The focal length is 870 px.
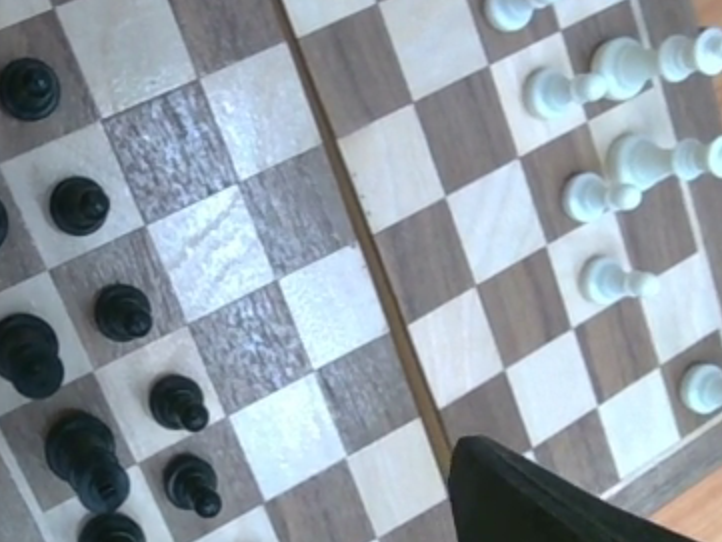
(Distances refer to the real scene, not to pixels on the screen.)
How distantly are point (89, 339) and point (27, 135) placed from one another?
5.7 cm

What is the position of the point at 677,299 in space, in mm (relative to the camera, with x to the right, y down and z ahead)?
(109, 11, 329)

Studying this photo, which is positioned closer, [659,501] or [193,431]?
[193,431]

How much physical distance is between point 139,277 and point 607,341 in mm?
166

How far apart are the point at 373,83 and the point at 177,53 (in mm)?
60

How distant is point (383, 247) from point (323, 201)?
2.4 centimetres

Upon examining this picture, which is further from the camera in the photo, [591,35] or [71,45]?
[591,35]

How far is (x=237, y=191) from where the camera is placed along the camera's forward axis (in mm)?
246

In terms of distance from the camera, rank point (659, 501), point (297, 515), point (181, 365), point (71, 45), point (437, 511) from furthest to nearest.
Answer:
point (659, 501)
point (437, 511)
point (297, 515)
point (181, 365)
point (71, 45)

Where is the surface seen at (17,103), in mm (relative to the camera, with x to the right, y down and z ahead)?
(-86, -42, 208)

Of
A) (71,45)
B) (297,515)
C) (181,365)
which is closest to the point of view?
(71,45)

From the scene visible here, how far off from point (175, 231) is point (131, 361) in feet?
0.126

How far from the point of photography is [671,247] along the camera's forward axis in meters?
0.325

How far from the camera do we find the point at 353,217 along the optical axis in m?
0.265

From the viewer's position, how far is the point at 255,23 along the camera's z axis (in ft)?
0.801

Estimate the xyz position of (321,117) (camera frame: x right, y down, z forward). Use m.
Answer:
(-0.013, -0.045, 0.257)

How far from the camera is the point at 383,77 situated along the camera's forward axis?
0.265 meters

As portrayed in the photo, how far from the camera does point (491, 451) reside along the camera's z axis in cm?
13.6

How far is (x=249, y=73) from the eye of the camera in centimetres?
24.4

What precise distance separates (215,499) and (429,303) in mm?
93

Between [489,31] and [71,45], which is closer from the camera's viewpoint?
[71,45]

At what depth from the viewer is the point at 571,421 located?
30.9 cm

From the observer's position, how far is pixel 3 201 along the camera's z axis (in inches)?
8.47
